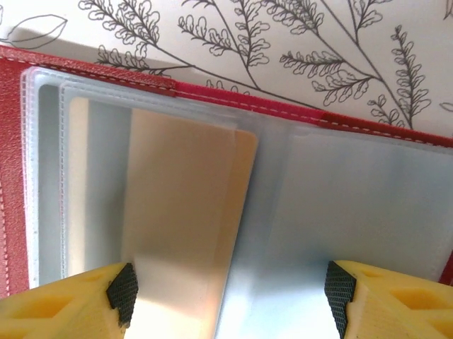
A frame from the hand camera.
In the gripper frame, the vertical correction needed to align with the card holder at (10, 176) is 3.1 cm up.
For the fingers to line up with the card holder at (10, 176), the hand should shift 7.3 cm left.
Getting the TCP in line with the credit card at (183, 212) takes 1.5 cm left and 2.4 cm up.
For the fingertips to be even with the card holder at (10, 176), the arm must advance 1.1 cm.
